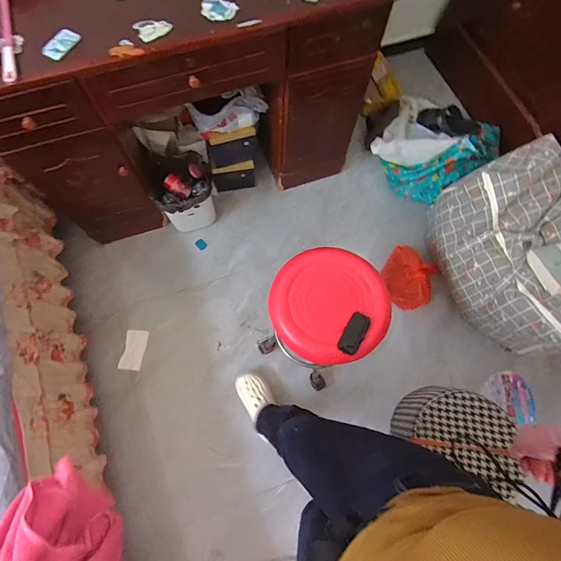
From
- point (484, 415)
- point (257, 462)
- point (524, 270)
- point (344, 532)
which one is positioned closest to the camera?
point (344, 532)

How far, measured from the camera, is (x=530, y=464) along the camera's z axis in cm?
59.5

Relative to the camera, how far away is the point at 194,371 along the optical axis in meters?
1.330

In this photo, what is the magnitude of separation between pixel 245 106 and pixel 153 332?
905mm

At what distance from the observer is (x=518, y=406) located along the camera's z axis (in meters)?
1.302

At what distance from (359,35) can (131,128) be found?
88.2 centimetres

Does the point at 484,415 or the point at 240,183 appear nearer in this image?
the point at 484,415

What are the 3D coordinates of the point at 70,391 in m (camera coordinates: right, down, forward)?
(-0.668, 0.355, 1.098)

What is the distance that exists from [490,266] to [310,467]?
86.7cm

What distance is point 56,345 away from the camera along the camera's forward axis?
1119mm

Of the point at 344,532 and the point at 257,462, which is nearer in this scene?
the point at 344,532

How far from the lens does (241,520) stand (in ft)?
3.925

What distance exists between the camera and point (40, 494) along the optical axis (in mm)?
412

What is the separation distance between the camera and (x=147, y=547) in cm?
115.3

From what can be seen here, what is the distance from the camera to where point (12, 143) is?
90.8 cm

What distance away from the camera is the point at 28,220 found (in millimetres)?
1196

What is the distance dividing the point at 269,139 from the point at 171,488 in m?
1.383

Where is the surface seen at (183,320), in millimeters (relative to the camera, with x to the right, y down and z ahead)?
(-388, 159, 1377)

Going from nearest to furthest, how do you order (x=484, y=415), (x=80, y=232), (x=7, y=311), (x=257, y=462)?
1. (x=484, y=415)
2. (x=7, y=311)
3. (x=257, y=462)
4. (x=80, y=232)

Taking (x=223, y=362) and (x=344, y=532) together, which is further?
(x=223, y=362)

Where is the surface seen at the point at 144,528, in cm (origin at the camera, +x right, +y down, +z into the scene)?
(-46.1, 84.1, 117.0)

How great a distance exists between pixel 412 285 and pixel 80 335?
1.271 metres

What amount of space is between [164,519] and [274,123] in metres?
1.462
